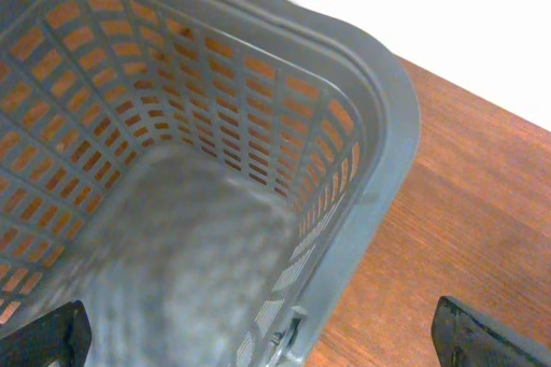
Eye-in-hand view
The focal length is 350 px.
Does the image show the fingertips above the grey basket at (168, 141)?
No
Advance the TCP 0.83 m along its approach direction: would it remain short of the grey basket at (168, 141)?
No
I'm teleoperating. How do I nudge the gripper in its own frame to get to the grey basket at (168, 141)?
Left by 12.8 cm, down by 6.9 cm and forward by 37.8 cm
